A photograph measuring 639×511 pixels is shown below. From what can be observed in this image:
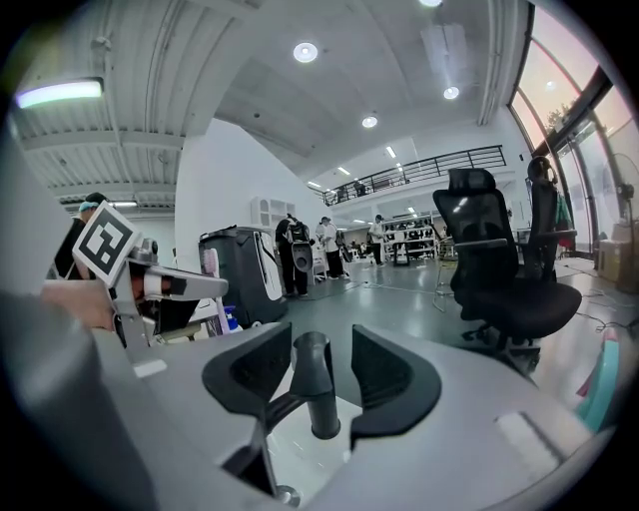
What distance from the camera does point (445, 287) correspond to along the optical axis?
1.797 meters

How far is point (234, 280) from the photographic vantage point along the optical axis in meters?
1.215

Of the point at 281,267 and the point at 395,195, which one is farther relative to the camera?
the point at 395,195

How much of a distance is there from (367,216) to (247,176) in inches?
187.51

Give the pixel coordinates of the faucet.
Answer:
[315, 383]

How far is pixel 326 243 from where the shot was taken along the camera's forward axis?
3.738 m

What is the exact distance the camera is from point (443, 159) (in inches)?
147.46

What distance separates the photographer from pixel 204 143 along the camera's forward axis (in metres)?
1.322

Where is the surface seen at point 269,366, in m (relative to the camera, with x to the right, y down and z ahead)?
(-0.029, 0.063, 0.068)

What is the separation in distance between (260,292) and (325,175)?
22.230ft

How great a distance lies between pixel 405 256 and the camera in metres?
4.639

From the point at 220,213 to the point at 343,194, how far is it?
17.490ft

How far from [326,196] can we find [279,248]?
5.369 m

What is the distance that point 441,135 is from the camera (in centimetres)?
355.8

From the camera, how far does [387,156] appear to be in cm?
523.1

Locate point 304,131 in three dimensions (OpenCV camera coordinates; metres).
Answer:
(-0.716, -4.658, 4.861)

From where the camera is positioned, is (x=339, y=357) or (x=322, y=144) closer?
(x=339, y=357)

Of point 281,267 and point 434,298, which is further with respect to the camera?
point 281,267
